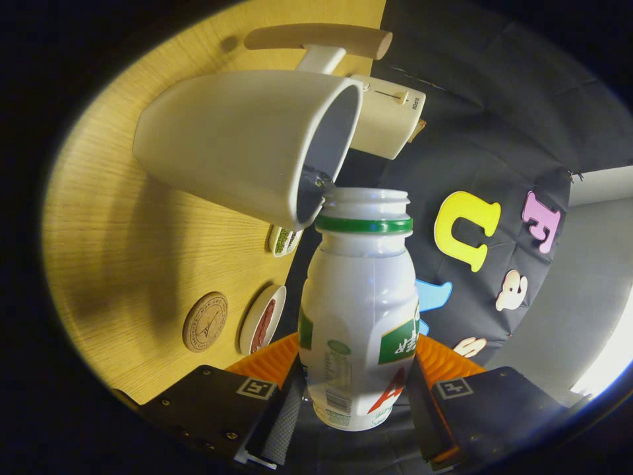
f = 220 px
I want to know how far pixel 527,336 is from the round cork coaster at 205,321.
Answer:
1548 mm.
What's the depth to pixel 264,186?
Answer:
75 mm.
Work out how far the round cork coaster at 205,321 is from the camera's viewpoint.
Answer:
219 mm.
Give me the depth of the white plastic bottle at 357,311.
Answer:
73 mm.
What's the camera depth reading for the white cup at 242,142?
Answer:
69 mm.
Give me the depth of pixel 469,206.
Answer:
746 mm.
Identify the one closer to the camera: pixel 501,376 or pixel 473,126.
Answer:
Pixel 501,376.
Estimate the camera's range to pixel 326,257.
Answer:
82 mm.
